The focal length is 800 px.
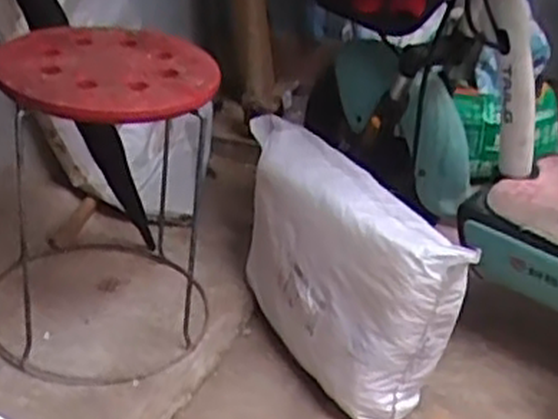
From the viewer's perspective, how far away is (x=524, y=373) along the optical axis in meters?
1.314

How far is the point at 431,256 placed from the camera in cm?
107.4

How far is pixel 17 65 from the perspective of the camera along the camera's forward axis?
1.095 meters

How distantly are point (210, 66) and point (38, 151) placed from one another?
567 millimetres

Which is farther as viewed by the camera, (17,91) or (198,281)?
(198,281)

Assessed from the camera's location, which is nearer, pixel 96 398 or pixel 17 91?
pixel 17 91

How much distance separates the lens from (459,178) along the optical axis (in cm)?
152.1

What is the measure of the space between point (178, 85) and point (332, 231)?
311mm

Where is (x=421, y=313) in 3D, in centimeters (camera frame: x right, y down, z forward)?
(19.0, 14.0, 109.5)

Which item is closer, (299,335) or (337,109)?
(299,335)

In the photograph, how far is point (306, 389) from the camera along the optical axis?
1.283 m

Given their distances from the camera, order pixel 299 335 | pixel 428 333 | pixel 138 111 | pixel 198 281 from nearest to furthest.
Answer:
1. pixel 138 111
2. pixel 428 333
3. pixel 299 335
4. pixel 198 281

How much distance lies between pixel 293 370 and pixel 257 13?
103.1 centimetres

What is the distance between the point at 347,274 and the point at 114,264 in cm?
52.7

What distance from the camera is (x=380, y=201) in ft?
4.005

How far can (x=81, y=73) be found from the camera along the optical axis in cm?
110.1

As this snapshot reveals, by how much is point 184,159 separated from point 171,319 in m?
0.513

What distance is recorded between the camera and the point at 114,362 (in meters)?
1.278

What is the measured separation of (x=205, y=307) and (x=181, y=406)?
26.5cm

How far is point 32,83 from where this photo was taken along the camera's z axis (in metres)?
1.047

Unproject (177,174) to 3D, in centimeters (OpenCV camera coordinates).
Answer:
(-22.8, -7.9, 178.9)

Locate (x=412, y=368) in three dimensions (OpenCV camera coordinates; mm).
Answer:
(187, 223, 1145)

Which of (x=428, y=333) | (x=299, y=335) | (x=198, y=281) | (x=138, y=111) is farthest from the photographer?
(x=198, y=281)
